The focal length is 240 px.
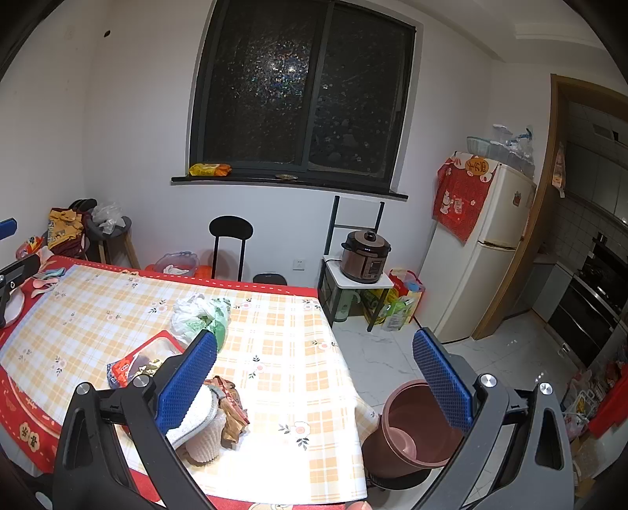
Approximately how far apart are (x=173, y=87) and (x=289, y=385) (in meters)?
1.57

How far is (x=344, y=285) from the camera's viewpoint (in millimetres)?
1406

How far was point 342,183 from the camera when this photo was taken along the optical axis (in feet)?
5.16

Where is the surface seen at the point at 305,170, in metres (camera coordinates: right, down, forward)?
(-0.047, -0.596, 1.523)

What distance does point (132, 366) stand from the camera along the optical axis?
11.82 inches

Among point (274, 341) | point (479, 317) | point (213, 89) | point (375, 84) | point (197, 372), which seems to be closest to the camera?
point (197, 372)

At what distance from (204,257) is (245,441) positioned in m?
1.40

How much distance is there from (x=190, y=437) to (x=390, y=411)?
498 millimetres

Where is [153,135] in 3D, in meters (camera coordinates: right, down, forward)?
(-0.956, -0.755, 1.074)

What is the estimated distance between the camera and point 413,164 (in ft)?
4.94

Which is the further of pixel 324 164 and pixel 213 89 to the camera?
pixel 324 164

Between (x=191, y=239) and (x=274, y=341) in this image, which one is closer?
(x=274, y=341)

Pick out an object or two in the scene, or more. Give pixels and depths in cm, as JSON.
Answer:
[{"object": "white paper cup", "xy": [204, 443], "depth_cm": 25.7}, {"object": "tray", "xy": [141, 360], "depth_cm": 32.2}, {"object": "crumpled brown wrapper", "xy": [232, 408], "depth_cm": 34.7}, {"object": "bag", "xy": [202, 314], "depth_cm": 52.6}, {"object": "brown bin", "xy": [412, 427], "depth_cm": 56.4}]

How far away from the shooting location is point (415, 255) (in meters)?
1.90

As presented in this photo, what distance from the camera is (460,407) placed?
0.06 m

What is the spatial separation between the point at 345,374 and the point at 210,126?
1.50 m

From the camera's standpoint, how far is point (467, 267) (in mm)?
1301

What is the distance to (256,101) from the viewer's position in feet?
4.04
